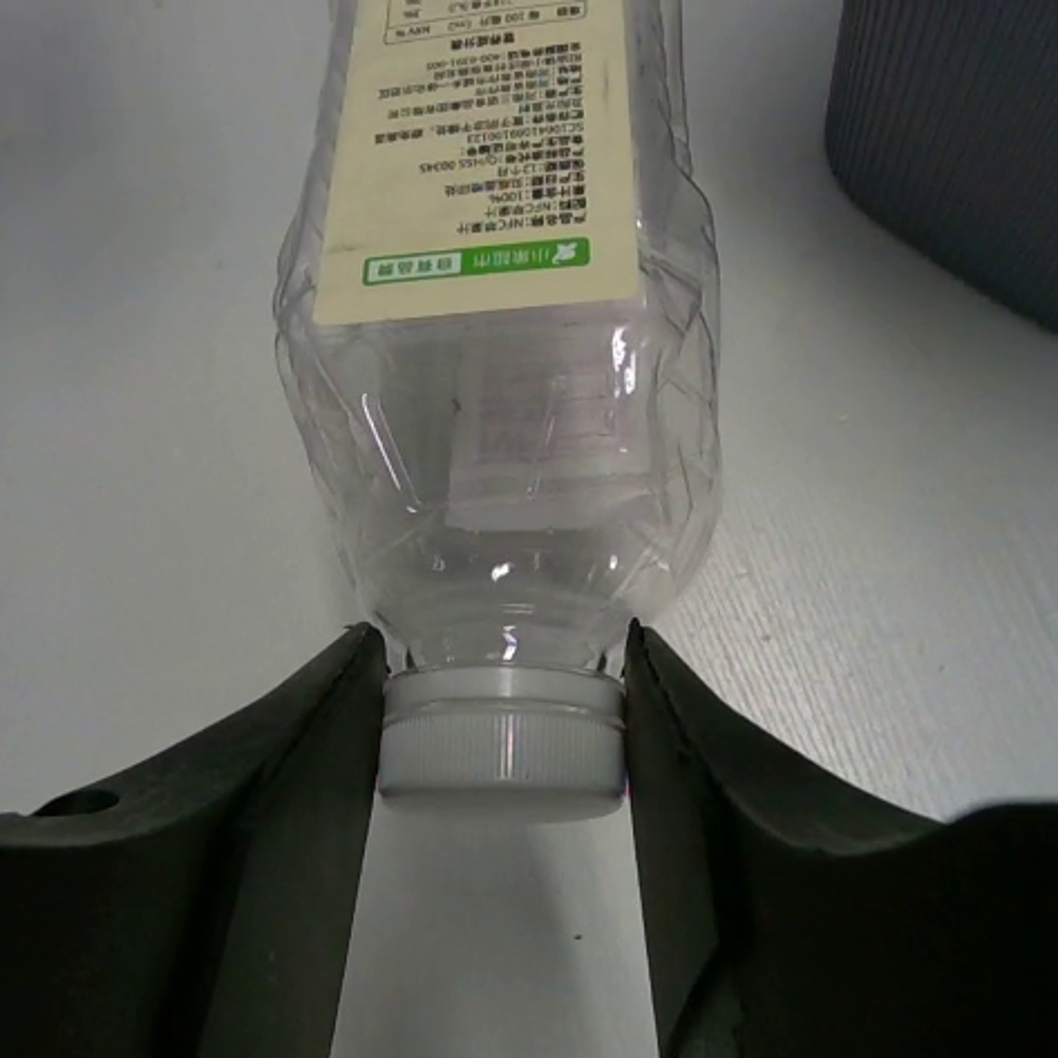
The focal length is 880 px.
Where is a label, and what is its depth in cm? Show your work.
Location: (482, 184)
Edge pixels: (336, 162), (631, 162)
Span in pixels = 631 - 336 = 295 px
Physical span ≈ 4.9 cm
Depth = focal length * physical span / span in pixels = 880 * 4.9 / 295 = 14.6 cm
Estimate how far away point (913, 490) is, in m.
0.317
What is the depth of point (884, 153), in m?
0.321
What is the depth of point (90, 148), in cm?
41.3
